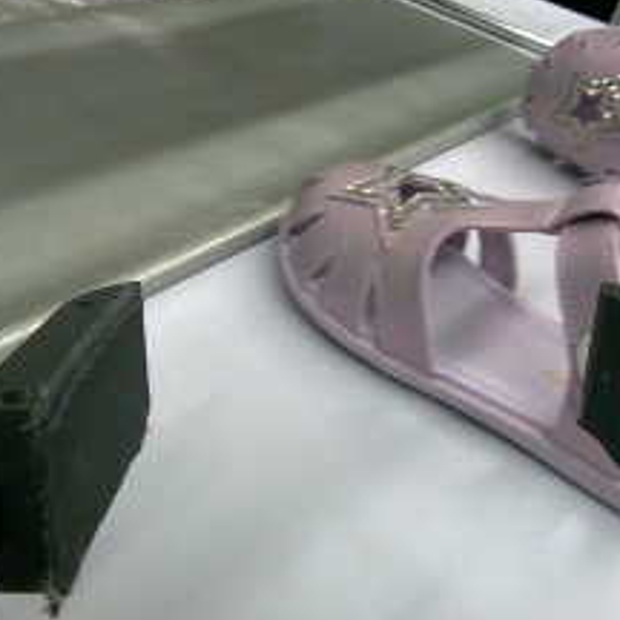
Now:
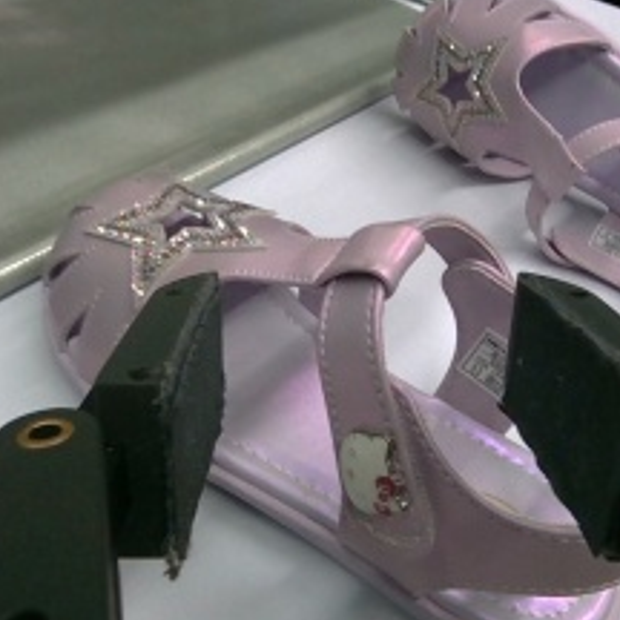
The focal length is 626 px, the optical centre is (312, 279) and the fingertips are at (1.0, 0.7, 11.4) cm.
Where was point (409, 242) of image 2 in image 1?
out of view
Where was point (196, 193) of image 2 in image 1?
[410, 172]
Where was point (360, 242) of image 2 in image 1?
[590, 194]
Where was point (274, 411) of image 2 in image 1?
[477, 345]
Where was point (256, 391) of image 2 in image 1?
[459, 331]
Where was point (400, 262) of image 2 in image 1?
out of view
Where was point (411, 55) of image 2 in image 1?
[544, 83]
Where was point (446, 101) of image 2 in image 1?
[576, 122]
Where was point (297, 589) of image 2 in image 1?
[506, 479]
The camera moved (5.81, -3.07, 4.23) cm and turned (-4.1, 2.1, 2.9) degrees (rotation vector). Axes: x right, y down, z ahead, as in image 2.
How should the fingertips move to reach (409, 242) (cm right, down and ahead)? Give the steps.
Match in image 1: out of view, so can't triangulate
Depth ≈ 12.1 cm
Right of the camera = (x − centre x) × depth / focal length = (409 − 312) × 12.1 / 626 = 1.9 cm
Down from the camera = (y − centre y) × depth / focal length = (242 − 279) × 12.1 / 626 = -0.7 cm
Offset = (right, down, depth) − fingertips = (1.9, -0.7, 12.1) − (1.0, 0.7, 11.4) = (0.9, -1.4, 0.7) cm
Between the fingers? maybe
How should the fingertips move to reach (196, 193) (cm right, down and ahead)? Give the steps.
Match in image 1: (410, 172)
Lens distortion: small
Without the rotation = (410, 172) rotated by (4.1, -2.1, -2.9) degrees = (381, 122)
Disparity in x = 381 − 196 = 185 px
Pixels from centre = 381 − 312 = 69 px
Depth = (focal length × move right − pixels from centre × move ahead) / disparity = (626 × 5.81 − 69 × 4.23) / 185 = (3637.06 − 291.87) / 185 = 3345.19 / 185 = 18.1 cm
Right of the camera = (x − centre x) × depth / focal length = (196 − 312) × 18.1 / 626 = -3.4 cm
Down from the camera = (y − centre y) × depth / focal length = (193 − 279) × 18.1 / 626 = -2.5 cm
Offset = (right, down, depth) − fingertips = (-3.4, -2.5, 18.1) − (1.0, 0.7, 11.4) = (-4.4, -3.2, 6.7) cm
Between the fingers? no
